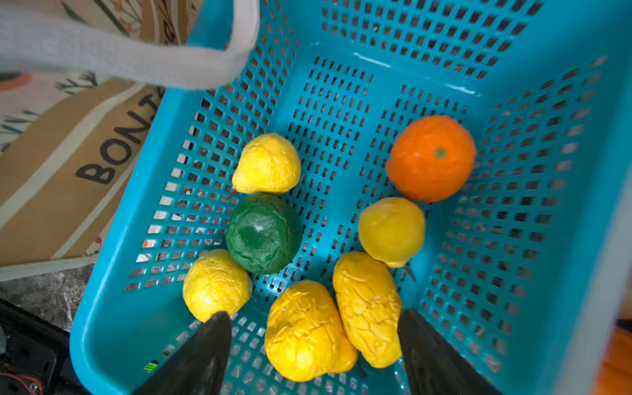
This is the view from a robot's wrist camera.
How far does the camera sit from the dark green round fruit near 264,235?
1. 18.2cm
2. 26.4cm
1
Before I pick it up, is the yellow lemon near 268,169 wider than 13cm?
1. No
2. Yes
1
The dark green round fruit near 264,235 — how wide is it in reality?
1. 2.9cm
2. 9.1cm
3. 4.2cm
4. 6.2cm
4
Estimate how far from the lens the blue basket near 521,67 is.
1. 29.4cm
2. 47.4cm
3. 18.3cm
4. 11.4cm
3
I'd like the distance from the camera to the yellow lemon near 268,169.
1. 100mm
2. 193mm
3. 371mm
2
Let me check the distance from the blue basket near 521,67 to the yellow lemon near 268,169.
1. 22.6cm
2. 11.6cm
1
